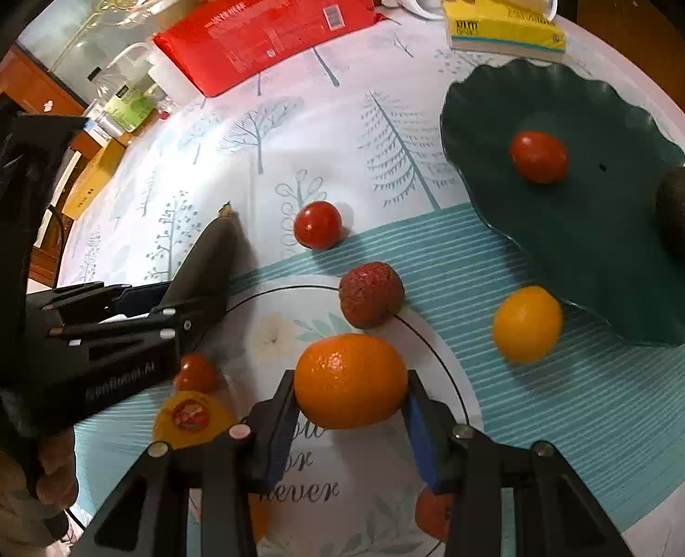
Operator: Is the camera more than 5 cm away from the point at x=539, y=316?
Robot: Yes
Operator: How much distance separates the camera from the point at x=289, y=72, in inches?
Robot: About 11.1 in
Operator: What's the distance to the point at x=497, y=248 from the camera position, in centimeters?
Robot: About 13.5 cm
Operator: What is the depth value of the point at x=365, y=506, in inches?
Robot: About 4.2 in
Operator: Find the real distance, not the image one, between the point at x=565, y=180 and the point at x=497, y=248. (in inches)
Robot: About 2.9 in
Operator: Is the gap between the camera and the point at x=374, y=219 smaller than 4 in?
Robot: No
